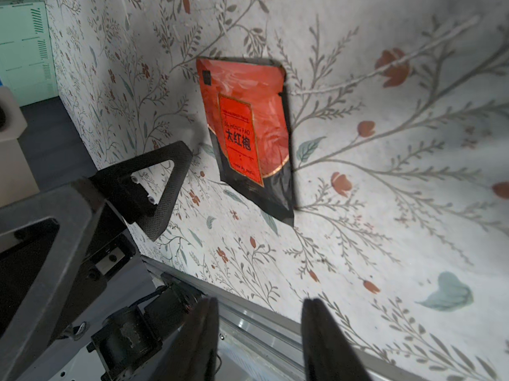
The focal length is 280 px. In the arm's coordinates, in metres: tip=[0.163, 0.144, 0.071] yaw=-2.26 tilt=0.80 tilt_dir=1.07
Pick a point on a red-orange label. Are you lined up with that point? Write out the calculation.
Red-orange label: pixel (237, 111)
Spot straight below the gripper: (364, 208)
Gap right in the image ≈ -0.083 m
Gap up in the image ≈ 0.020 m
Image right, in the arm's axes = (cos(yaw), sin(yaw)) = (cos(-2.26), sin(-2.26)) = (-0.636, -0.772)
Image up, in the arm's axes = (-sin(yaw), cos(yaw)) = (0.772, -0.636)
Move = gap right * image right + gap up * image up = -0.083 * (-0.636, -0.772) + 0.020 * (0.772, -0.636) = (0.068, 0.051) m
New position = tip + move = (0.163, 0.144) + (0.068, 0.051) = (0.231, 0.195) m
Distance to move = sqrt(0.068^2 + 0.051^2) = 0.085 m
Lined up (within 0.02 m)? 0.085 >= 0.02, so no
